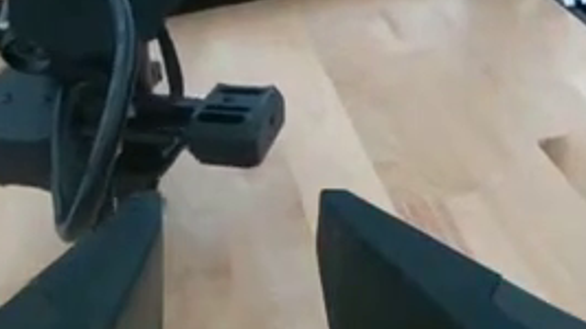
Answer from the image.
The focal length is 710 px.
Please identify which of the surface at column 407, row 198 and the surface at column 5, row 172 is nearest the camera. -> The surface at column 5, row 172, it seems.
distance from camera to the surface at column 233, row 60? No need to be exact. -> Approximately 54 cm.
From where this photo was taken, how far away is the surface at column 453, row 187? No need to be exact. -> That's 42 cm.
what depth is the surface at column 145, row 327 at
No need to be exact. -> Close to 9 cm.
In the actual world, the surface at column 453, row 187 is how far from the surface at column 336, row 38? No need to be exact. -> approx 18 cm
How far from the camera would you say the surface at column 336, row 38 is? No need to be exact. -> Its depth is about 56 cm.
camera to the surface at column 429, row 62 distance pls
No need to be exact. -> Roughly 52 cm from the viewpoint.
